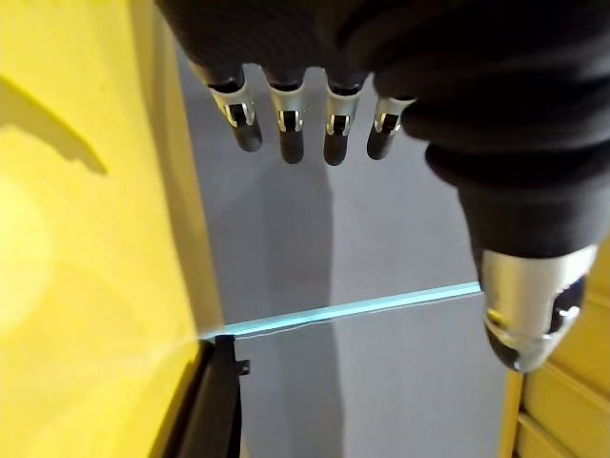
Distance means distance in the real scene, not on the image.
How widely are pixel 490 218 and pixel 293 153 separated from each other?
5.30 inches

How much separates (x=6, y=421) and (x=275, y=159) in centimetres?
58.0

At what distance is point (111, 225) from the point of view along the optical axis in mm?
164

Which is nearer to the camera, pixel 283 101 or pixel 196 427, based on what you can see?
pixel 283 101

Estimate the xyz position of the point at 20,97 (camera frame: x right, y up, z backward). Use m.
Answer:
(-0.105, 0.053, -0.106)

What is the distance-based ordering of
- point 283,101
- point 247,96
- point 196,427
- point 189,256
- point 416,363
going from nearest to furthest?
point 247,96
point 283,101
point 196,427
point 189,256
point 416,363

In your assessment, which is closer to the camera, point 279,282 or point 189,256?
point 189,256

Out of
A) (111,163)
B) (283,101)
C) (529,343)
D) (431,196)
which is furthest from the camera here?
(431,196)

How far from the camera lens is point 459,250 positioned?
2.446 feet

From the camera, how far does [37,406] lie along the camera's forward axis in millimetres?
100

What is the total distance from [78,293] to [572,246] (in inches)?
6.70

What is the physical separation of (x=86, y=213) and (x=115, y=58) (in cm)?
11.6

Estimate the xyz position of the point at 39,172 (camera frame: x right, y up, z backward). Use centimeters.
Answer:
(-10.4, 2.8, -11.4)

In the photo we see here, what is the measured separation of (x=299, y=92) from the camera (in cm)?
14.8

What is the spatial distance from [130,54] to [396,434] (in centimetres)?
103.3

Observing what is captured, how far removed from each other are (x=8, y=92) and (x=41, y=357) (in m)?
0.09

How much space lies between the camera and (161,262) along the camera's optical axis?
0.786ft

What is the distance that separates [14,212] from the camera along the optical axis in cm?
10.0

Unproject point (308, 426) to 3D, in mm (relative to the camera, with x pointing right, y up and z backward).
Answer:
(-8, -491, -813)

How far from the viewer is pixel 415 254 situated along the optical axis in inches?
28.74

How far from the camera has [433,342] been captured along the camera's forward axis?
0.82 m

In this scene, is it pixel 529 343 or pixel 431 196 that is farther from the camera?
pixel 431 196

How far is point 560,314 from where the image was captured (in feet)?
0.25
